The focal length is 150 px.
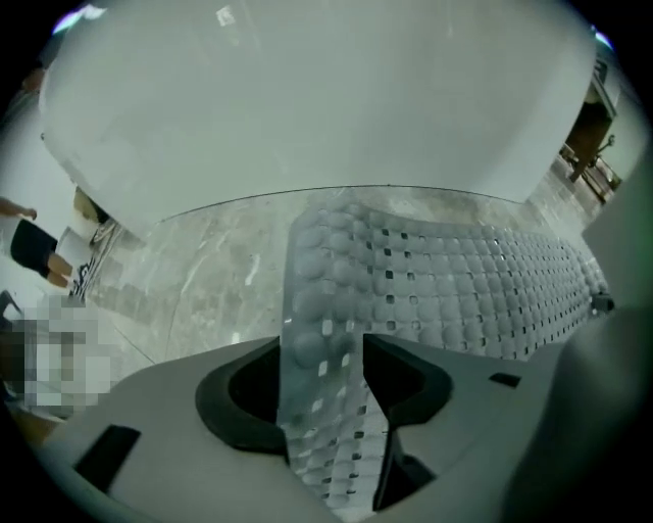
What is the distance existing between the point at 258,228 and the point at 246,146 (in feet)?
0.428

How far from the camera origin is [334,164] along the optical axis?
218mm

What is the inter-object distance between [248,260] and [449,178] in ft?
1.164

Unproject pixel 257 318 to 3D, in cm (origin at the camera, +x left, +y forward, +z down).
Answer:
(8.2, 16.4, 6.8)

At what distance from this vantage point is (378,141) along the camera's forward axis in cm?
17.8

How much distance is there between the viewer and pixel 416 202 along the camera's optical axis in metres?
0.220

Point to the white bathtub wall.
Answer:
(305, 102)

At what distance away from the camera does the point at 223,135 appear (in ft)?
0.535

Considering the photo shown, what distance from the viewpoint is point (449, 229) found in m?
0.187

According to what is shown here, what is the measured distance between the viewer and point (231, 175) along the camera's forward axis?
0.751 ft

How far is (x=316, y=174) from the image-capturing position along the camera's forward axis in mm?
234

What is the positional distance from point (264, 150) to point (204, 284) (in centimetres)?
22.3

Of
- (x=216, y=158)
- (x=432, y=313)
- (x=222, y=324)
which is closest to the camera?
(x=432, y=313)

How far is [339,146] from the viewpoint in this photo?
19.0 cm

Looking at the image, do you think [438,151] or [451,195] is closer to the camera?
[438,151]

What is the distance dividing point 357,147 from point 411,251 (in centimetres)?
16.4

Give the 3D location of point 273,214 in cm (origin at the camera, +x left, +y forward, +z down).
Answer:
(8.9, 24.2, -7.6)

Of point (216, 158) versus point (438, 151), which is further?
point (216, 158)
